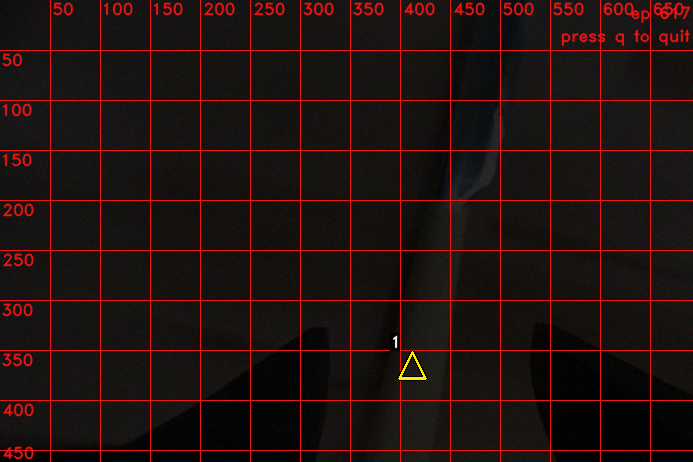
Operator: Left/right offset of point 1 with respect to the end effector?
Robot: 0.2 centimeters to the left
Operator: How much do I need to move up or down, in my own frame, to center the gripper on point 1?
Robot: 2.0 centimeters down
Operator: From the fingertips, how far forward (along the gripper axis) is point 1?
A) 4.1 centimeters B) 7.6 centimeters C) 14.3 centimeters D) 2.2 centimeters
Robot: D)
